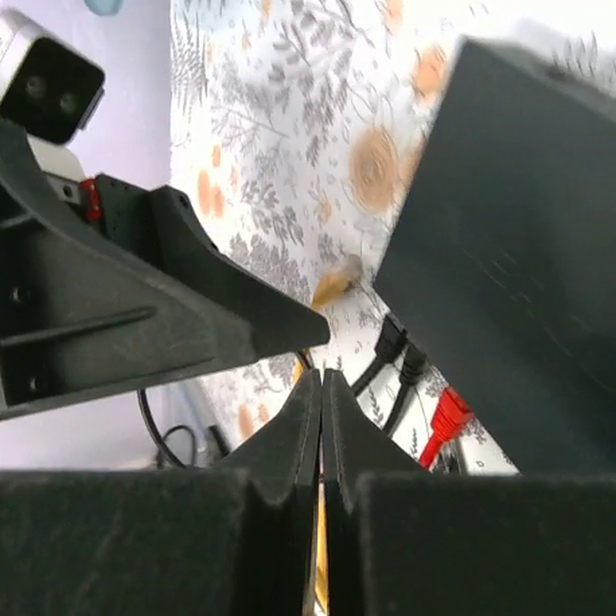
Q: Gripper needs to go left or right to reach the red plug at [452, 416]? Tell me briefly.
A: The red plug at [452, 416]? right.
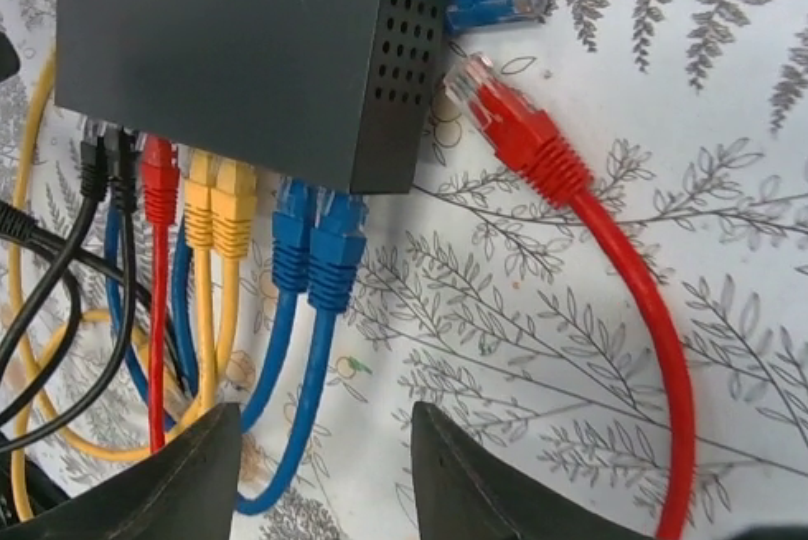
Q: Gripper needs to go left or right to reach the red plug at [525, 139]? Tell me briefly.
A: The red plug at [525, 139]? right.
